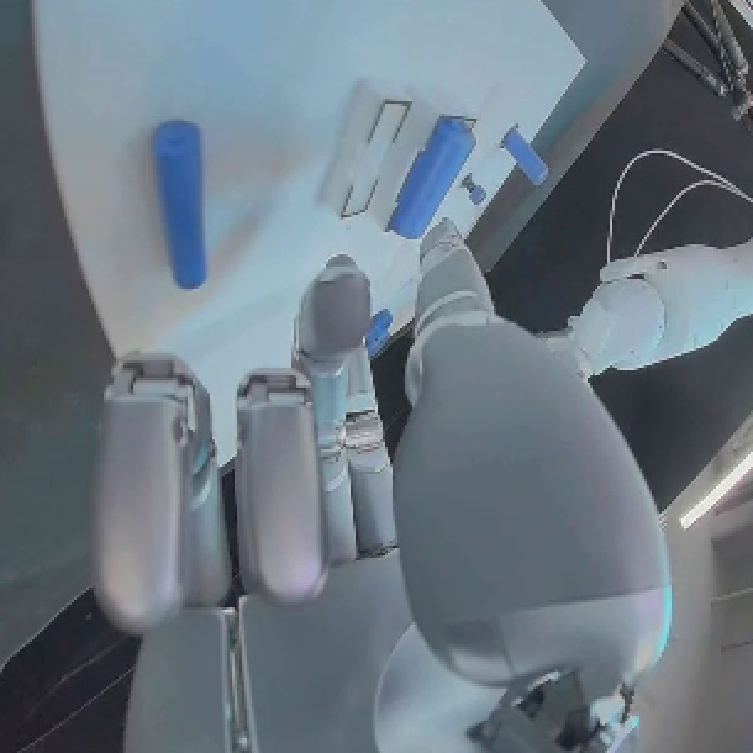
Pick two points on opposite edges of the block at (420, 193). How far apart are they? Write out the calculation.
Actual span ≈ 6.3 cm
Endpoints: (398, 233), (463, 120)
Span in the image = √((463 - 398)² + (233 - 120)²) = 130 px
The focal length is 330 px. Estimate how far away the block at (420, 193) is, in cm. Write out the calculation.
Depth = focal length × actual span / span in the image = 330 × 6.3 / 130 = 16.0 cm
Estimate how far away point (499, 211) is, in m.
0.497
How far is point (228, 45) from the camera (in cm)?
7.1
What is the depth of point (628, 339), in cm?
33.9
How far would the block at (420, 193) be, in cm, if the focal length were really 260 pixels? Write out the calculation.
Depth = focal length × actual span / span in the image = 260 × 6.3 / 130 = 12.6 cm
